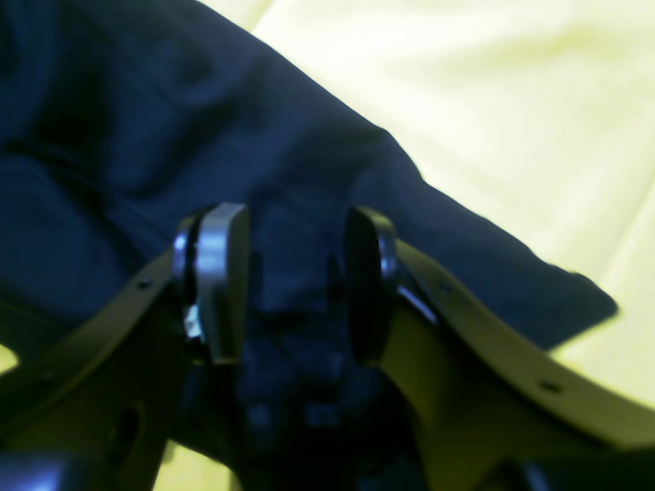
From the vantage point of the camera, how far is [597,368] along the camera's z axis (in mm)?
246

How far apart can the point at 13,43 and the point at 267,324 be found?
16.5cm

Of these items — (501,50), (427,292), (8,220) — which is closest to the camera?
(427,292)

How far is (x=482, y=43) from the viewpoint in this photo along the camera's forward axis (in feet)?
0.76

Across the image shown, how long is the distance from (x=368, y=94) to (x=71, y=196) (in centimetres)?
16.1

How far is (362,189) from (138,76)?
112mm

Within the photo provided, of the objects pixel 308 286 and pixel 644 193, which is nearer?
pixel 308 286

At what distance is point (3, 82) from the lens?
149 millimetres

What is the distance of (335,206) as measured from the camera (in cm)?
16.9

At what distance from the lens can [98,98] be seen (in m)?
0.15

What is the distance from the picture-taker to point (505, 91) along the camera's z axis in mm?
234

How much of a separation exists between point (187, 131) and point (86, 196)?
0.173ft

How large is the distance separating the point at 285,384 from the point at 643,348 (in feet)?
0.80

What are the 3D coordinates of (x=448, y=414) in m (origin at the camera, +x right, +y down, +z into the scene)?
(0.022, 0.032, 0.072)

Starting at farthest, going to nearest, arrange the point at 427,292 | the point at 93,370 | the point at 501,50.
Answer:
the point at 501,50 > the point at 427,292 > the point at 93,370

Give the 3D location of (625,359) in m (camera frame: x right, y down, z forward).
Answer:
(0.187, 0.072, 0.253)

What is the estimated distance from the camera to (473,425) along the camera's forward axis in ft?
0.21

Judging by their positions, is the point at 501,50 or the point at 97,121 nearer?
the point at 97,121

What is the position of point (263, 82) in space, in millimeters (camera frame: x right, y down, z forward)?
(-30, -75, 168)

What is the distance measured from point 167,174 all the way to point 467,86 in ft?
0.58

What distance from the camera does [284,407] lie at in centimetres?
14.9

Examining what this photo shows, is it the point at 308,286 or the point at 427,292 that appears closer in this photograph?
the point at 427,292

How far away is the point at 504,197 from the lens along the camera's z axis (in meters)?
0.23
